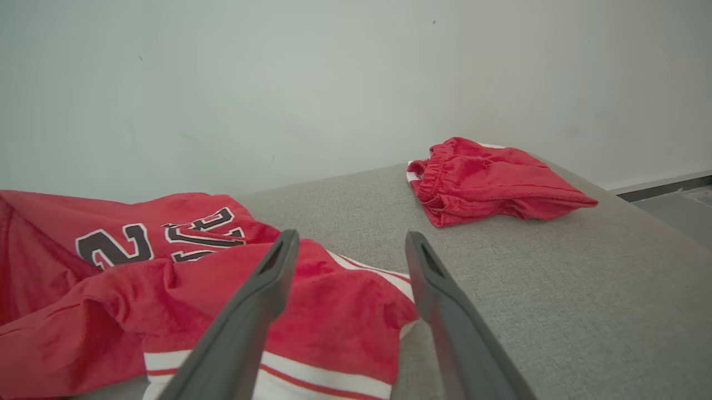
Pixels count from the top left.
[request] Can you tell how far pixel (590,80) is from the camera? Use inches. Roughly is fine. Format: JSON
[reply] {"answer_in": 22}
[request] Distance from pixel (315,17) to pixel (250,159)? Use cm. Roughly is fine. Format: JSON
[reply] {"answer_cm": 30}
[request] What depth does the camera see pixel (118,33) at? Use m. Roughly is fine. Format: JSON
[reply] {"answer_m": 0.46}
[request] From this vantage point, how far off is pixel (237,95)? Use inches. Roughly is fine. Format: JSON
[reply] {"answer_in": 21}
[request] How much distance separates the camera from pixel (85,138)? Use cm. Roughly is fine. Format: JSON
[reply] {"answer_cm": 54}
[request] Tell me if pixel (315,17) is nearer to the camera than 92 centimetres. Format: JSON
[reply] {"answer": true}
